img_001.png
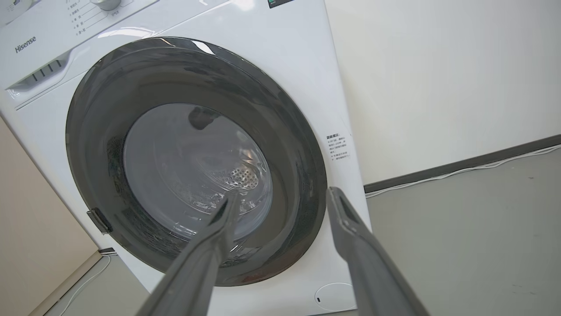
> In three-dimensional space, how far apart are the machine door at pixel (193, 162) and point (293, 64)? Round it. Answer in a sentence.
The distance is about 27 centimeters.
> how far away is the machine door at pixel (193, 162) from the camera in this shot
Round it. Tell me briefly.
Looks like 44 centimeters.
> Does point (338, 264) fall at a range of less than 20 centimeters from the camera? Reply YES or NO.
NO
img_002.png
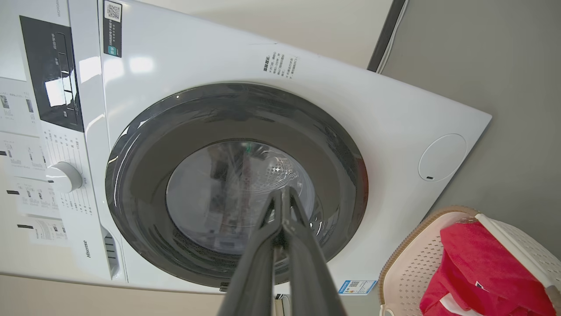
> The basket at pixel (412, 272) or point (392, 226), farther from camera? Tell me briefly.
Farther: point (392, 226)
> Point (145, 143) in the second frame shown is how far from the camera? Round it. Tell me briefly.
Approximately 32 centimeters.
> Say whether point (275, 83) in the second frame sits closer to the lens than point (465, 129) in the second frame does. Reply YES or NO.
YES
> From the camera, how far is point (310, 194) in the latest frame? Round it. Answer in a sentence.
Its depth is about 43 centimeters.
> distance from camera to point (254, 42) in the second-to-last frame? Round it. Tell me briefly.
About 30 centimeters from the camera.
